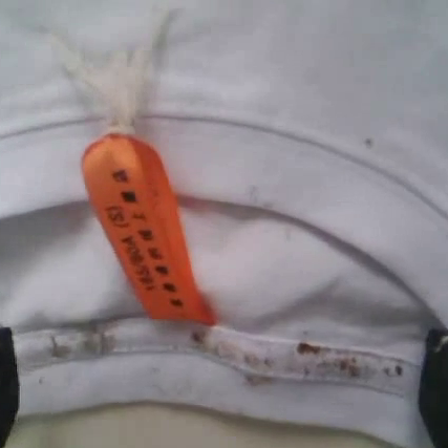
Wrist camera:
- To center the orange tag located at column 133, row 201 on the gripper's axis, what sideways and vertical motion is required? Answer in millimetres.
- 20 millimetres left, 38 millimetres up
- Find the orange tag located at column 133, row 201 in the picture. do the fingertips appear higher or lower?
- lower
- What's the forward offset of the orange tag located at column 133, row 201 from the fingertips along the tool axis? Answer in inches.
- 0.2 inches
